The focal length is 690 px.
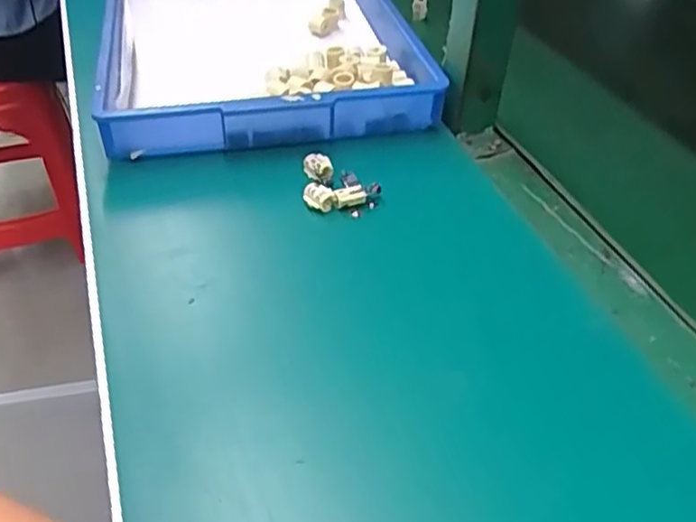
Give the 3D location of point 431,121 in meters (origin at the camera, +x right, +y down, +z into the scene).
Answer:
(0.073, -0.121, 0.604)

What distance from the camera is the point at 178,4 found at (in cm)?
85.0

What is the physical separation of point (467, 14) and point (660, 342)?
0.29 m

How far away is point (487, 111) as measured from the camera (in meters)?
0.60

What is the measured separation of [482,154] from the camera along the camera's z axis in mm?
590

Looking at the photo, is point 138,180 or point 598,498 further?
point 138,180

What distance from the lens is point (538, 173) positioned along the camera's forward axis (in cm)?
56.5

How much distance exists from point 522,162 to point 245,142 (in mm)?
229

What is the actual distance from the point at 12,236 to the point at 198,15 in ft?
2.82

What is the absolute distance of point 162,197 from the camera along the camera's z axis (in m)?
0.55

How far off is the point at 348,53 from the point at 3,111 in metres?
1.03

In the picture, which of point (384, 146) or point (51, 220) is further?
point (51, 220)

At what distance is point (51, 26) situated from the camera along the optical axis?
4.120 feet

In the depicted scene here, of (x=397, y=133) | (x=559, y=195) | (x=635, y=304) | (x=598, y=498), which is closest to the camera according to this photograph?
(x=598, y=498)

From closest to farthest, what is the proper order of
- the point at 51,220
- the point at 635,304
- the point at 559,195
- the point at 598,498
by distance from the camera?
the point at 598,498
the point at 635,304
the point at 559,195
the point at 51,220

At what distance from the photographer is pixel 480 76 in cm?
57.6

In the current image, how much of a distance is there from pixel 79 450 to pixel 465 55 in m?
0.64

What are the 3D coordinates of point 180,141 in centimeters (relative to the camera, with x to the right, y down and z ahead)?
(-13.4, -9.6, 55.0)

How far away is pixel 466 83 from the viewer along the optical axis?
0.58m

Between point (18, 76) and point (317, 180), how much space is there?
3.662 ft

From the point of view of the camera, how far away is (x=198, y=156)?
22.20 inches

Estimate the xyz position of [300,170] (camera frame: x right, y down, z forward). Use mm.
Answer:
(-37, -71, 537)
